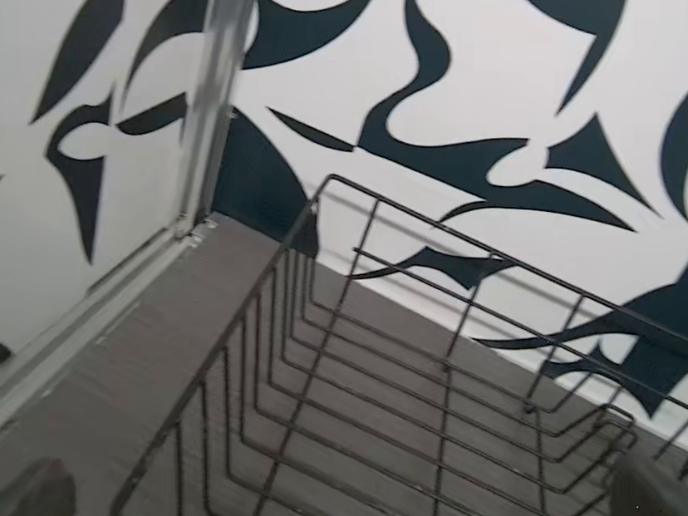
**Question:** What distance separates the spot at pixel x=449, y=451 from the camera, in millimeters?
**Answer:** I'd estimate 467 millimeters.

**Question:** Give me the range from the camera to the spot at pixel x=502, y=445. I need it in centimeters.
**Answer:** Its depth is about 49 centimeters.

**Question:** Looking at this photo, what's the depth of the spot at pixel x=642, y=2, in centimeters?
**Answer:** It's about 45 centimeters away.

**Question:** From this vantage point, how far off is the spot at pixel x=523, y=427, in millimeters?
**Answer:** Around 519 millimeters.

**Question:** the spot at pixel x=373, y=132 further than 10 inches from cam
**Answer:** yes

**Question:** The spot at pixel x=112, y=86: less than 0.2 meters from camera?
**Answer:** no

